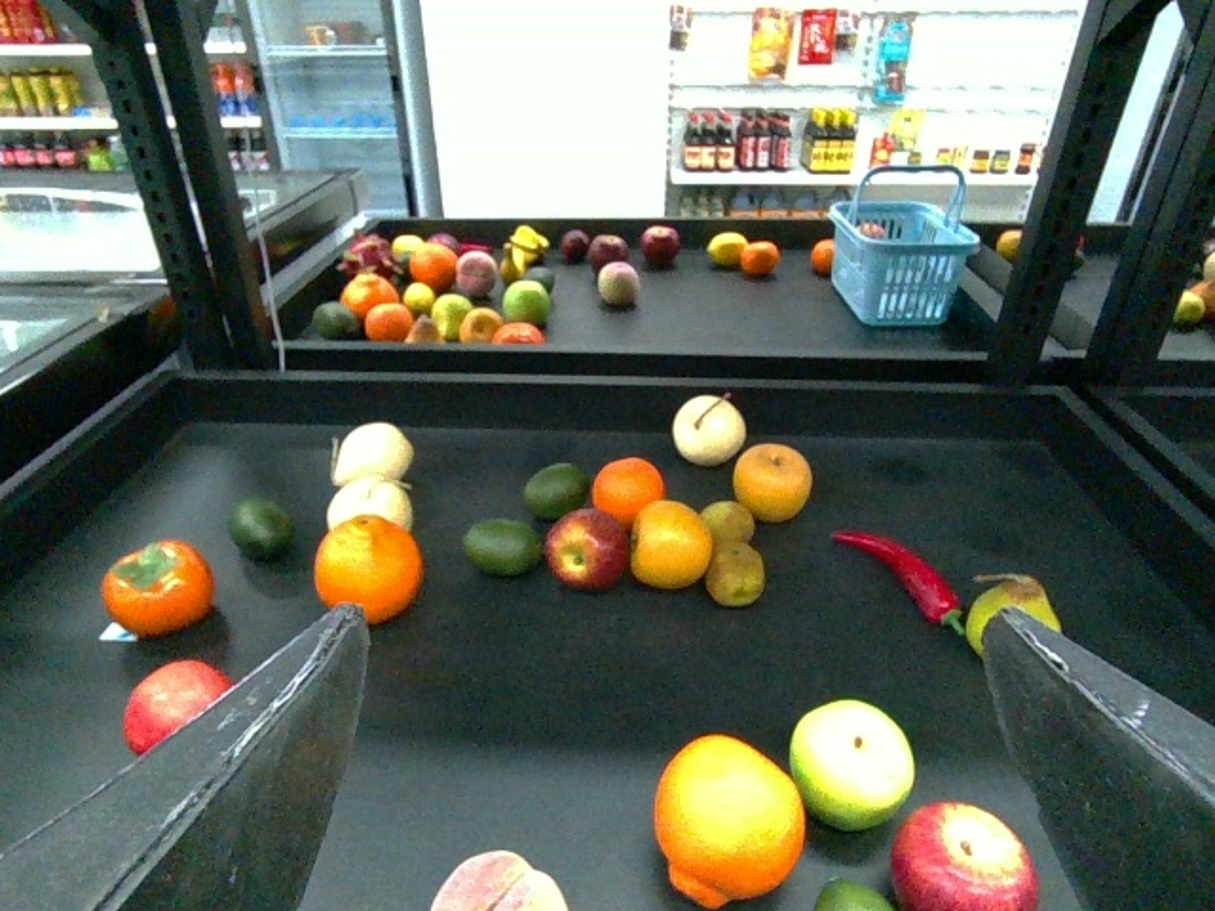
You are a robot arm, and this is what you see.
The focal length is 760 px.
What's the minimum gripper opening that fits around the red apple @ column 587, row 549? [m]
0.080 metres
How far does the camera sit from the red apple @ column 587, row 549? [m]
0.709 metres
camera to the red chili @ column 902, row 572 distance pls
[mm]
745 millimetres
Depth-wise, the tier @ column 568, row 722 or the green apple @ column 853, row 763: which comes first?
the green apple
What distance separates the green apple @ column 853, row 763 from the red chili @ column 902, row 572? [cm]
28.8 centimetres
